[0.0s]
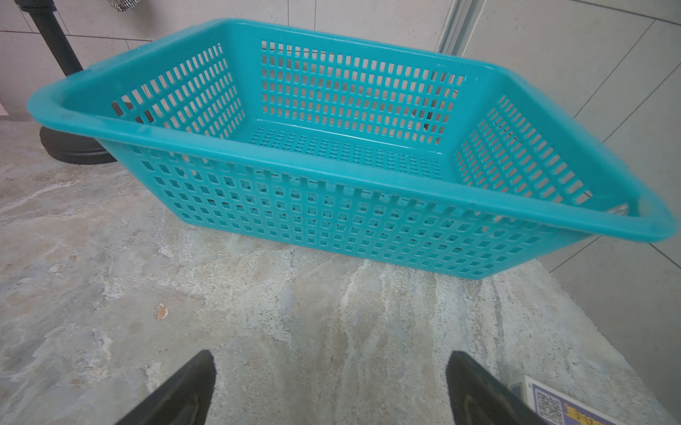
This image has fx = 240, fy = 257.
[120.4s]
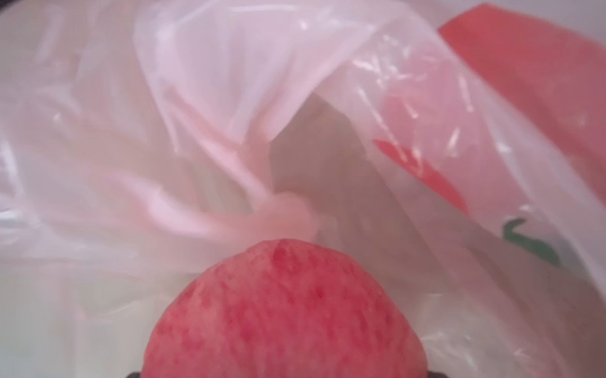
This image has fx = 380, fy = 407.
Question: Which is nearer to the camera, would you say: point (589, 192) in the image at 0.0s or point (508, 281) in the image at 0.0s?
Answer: point (589, 192) in the image at 0.0s

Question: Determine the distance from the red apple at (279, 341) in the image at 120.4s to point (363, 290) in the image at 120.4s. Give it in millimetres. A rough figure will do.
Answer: 23mm

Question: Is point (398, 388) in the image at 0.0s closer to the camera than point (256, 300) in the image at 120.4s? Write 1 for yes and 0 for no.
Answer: 0

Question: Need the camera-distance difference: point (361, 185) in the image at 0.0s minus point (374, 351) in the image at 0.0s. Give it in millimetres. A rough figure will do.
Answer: -49mm

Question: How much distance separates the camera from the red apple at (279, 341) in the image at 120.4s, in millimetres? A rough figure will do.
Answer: 79mm

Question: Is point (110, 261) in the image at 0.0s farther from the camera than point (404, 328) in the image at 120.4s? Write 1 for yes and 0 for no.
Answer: 1

